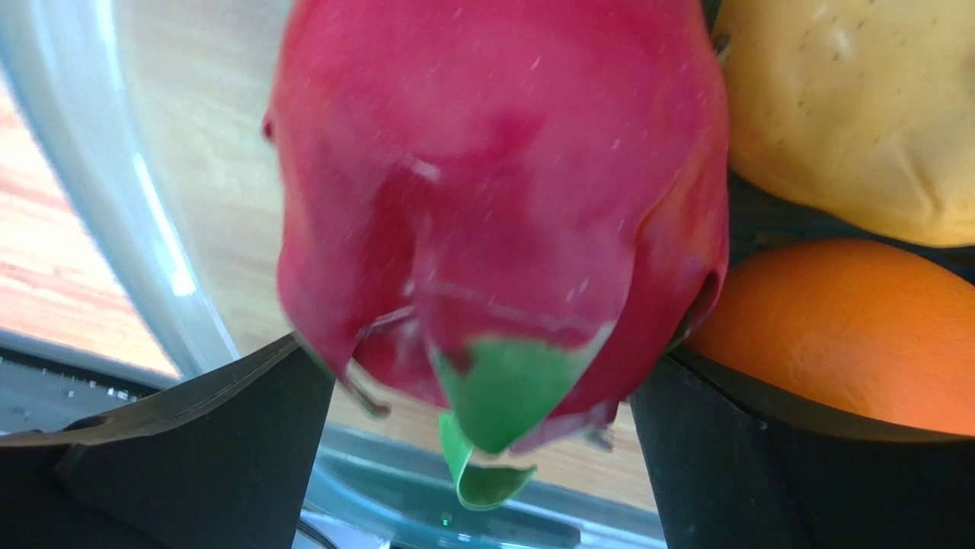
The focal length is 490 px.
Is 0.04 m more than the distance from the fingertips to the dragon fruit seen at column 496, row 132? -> No
